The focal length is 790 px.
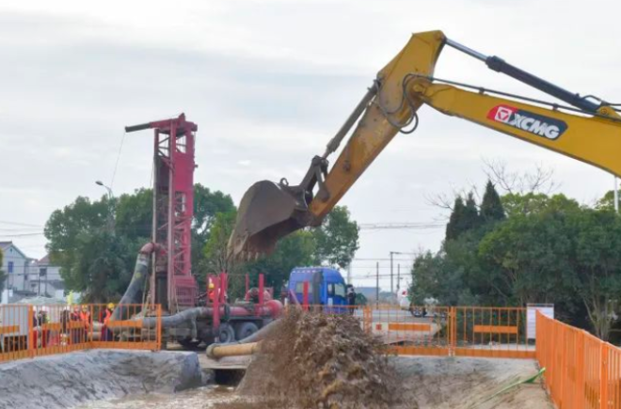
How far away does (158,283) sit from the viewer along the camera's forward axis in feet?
71.2

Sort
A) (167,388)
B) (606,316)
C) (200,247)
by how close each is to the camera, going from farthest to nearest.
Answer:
(200,247)
(606,316)
(167,388)

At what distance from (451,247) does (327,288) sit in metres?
5.86

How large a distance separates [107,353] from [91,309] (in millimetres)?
1123

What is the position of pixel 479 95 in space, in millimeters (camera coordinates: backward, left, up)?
(-10870, -2265, 1459)

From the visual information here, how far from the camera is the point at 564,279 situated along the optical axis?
76.5ft

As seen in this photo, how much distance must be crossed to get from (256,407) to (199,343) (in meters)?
9.21

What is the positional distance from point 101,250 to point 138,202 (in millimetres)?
9389

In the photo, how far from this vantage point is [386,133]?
38.5 feet

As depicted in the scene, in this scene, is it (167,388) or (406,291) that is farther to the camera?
(406,291)

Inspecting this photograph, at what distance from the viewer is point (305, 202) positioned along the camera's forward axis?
11732 millimetres

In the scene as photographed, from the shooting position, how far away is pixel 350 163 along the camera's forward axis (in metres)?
11.8

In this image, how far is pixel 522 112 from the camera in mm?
10321

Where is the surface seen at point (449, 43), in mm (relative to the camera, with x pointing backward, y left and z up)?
(-11367, -1940, 2247)

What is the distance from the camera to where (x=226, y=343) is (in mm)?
19832

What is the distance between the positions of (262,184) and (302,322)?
2095 millimetres

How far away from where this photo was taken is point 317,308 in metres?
14.2

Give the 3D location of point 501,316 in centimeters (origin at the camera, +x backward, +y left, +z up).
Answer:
(-2175, -523, -307)

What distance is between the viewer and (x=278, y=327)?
40.1ft

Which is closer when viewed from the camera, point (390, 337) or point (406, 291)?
point (390, 337)

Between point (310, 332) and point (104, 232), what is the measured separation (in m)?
32.0

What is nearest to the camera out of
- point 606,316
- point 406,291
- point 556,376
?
point 556,376

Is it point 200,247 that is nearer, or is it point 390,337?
point 390,337
